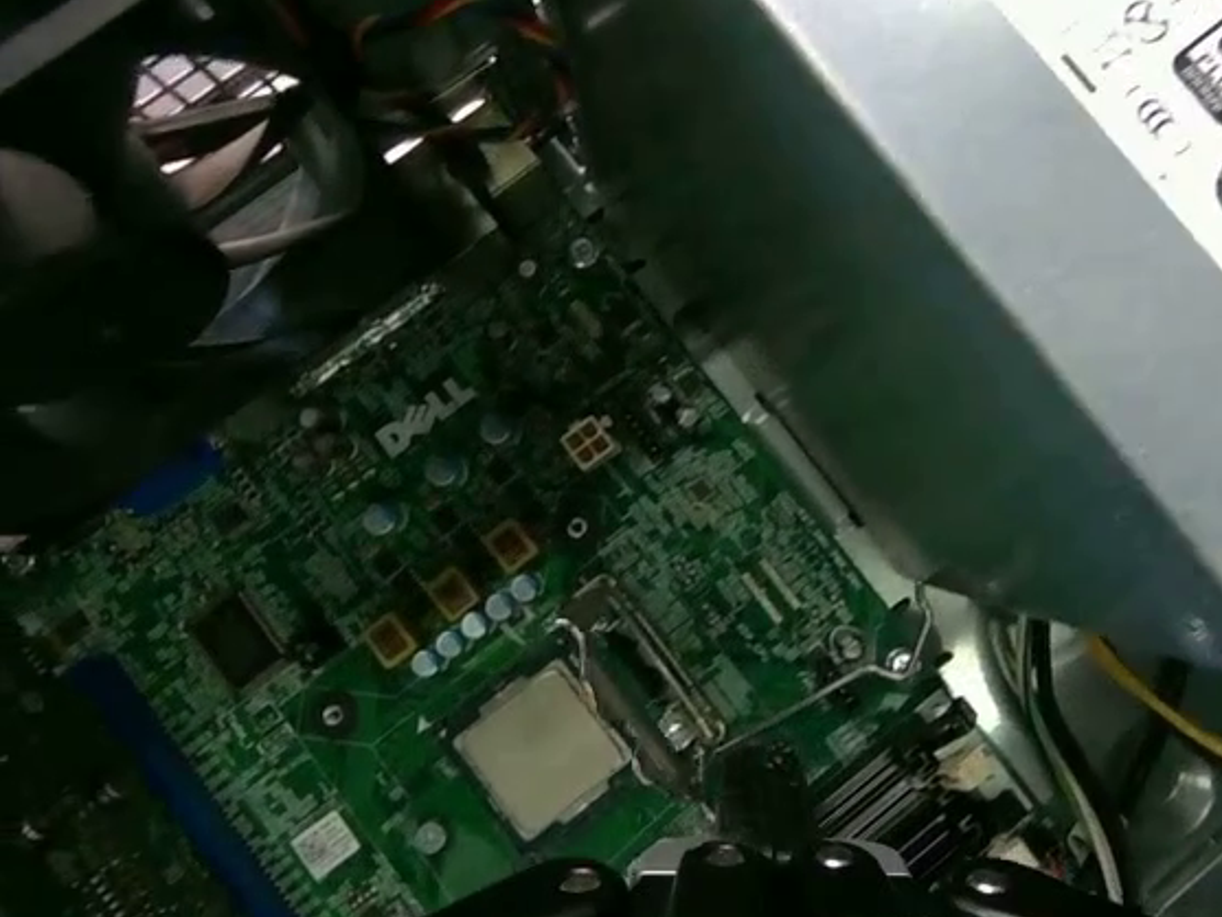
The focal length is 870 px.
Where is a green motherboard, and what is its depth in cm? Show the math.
Pixel: (485, 580)
Endpoints: (228, 818), (751, 433)
Apparent span = √((751 − 228)² + (818 − 433)²) = 649 px
Actual span ≈ 15.9 cm
Distance = focal length × actual span / apparent span = 870 × 15.9 / 649 = 21.3 cm
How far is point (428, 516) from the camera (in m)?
0.218
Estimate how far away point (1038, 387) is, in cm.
8.7
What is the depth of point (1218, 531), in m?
0.080
